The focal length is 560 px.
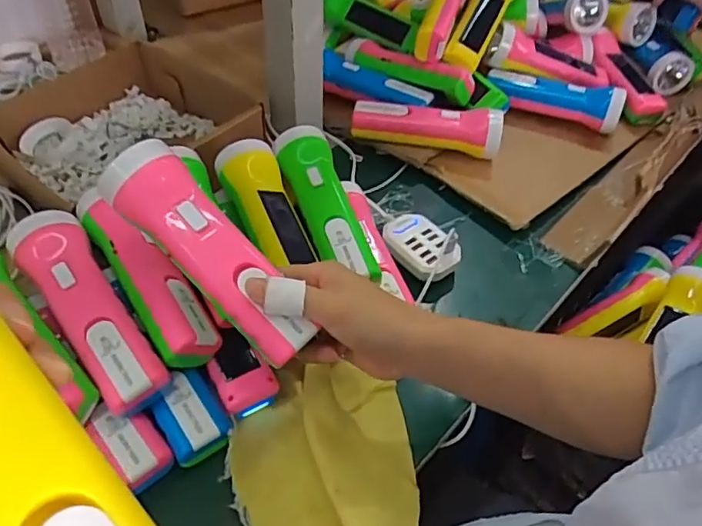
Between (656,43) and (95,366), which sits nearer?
(95,366)

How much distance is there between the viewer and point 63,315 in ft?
1.252

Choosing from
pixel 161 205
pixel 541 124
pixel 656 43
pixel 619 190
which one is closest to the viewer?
pixel 161 205

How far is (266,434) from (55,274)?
187 mm

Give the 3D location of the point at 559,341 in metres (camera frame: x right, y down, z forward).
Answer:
(0.145, 0.055, 0.388)

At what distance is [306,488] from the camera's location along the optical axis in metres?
0.385

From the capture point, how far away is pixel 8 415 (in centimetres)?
13.1

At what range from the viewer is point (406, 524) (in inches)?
14.46

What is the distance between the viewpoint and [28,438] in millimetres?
132

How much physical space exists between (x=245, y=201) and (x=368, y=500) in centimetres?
24.6

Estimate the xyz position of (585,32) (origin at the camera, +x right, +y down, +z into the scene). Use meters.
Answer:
(0.301, -0.296, 0.718)

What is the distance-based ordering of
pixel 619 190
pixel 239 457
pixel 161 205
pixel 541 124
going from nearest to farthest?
pixel 161 205, pixel 239 457, pixel 619 190, pixel 541 124

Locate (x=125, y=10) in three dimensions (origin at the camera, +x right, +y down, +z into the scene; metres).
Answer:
(-0.305, -0.342, 0.756)

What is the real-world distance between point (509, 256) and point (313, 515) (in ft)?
1.001

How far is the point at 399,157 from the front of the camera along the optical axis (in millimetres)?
617

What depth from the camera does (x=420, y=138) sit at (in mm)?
606

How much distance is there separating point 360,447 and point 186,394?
12.8cm

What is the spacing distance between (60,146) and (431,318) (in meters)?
0.445

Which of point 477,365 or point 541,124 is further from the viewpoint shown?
point 541,124

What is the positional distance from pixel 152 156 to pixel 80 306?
118 mm

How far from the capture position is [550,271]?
539 mm

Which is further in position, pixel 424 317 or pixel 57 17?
pixel 57 17

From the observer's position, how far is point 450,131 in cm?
60.1
